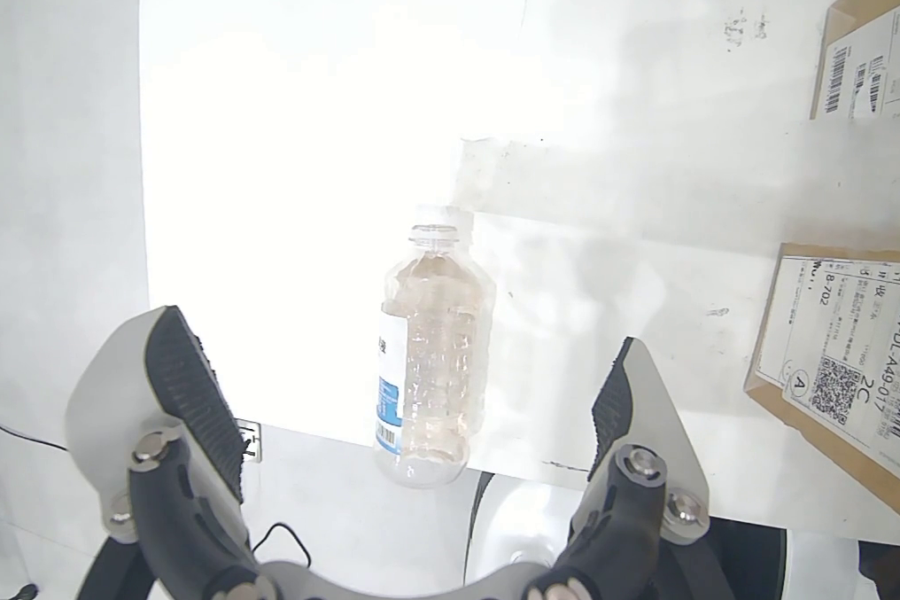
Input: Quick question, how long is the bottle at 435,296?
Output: 0.182 m
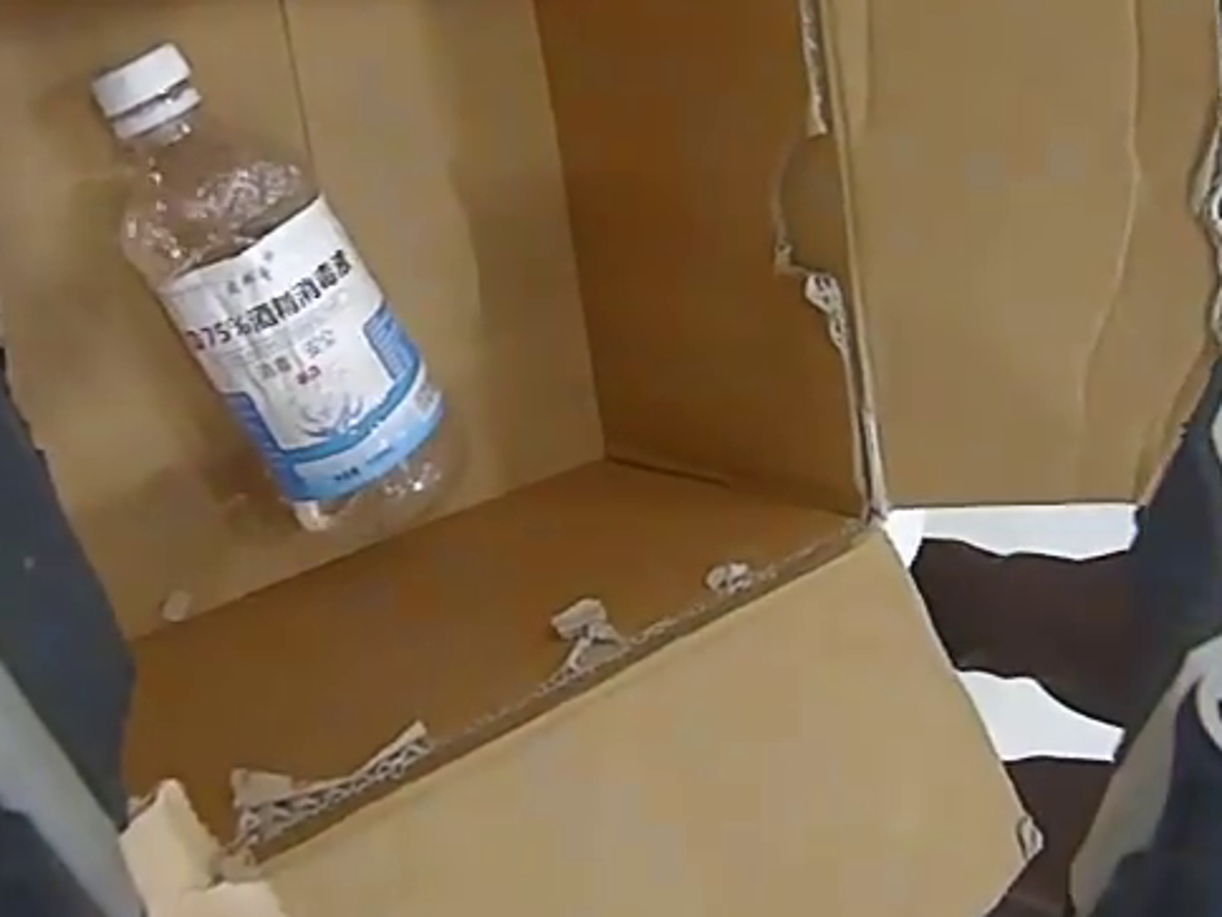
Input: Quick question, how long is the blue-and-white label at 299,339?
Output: 0.079 m
